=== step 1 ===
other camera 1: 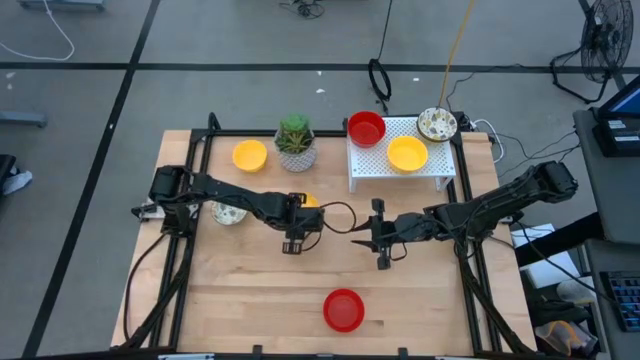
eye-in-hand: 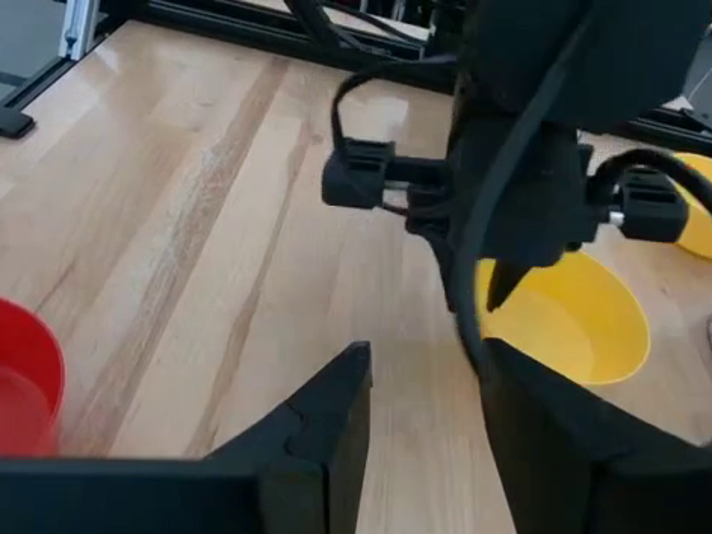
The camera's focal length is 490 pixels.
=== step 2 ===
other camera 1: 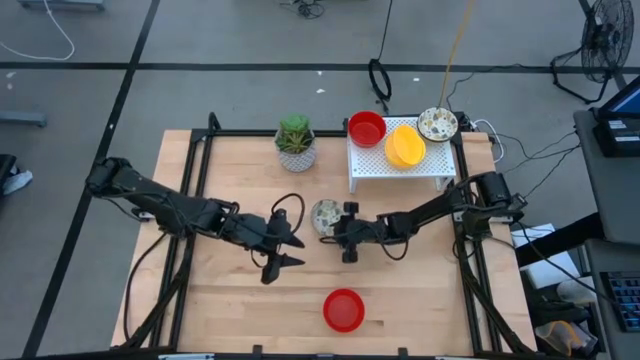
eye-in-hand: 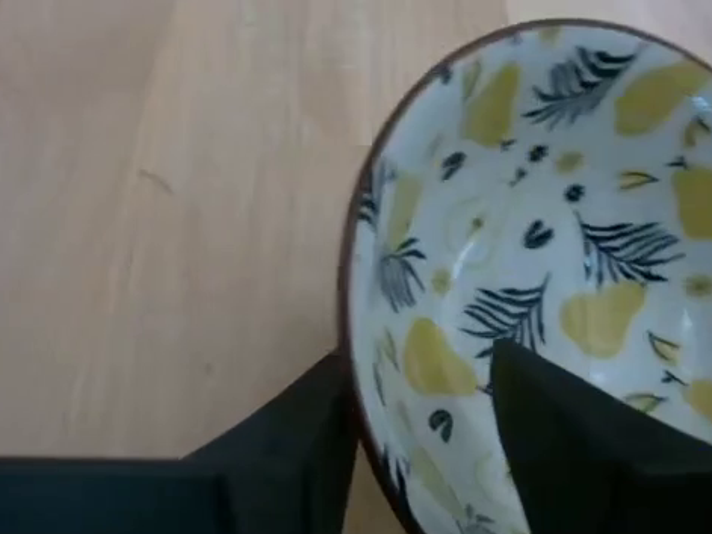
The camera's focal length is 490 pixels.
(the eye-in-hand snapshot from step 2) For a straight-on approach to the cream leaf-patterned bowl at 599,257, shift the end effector 2.1 inches to the right and 0.5 inches up.
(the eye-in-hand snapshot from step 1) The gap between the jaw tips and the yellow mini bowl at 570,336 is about 10.4 inches.
